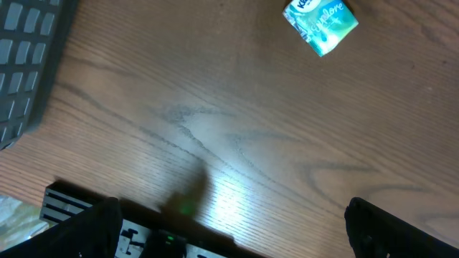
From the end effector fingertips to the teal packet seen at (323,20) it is 26 cm.
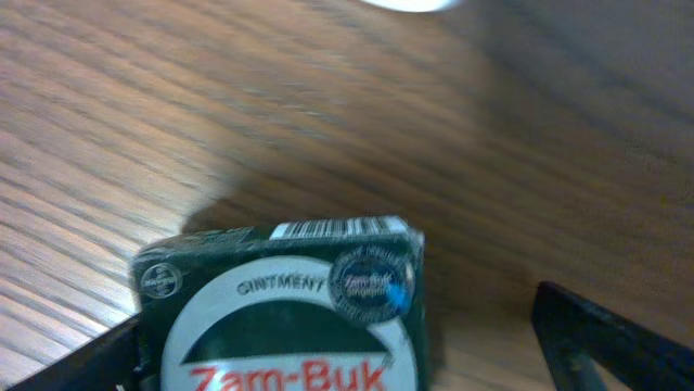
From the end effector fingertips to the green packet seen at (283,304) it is 3 cm.
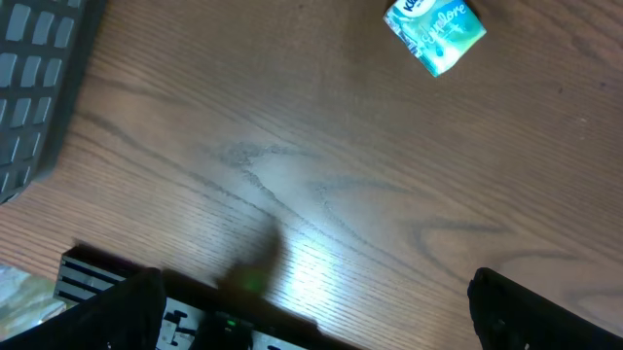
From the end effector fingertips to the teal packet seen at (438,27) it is 26 cm.
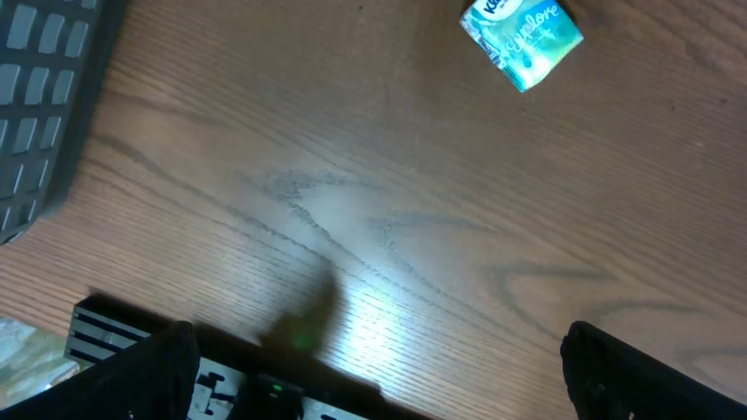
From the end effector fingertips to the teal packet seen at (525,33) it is 26 cm.
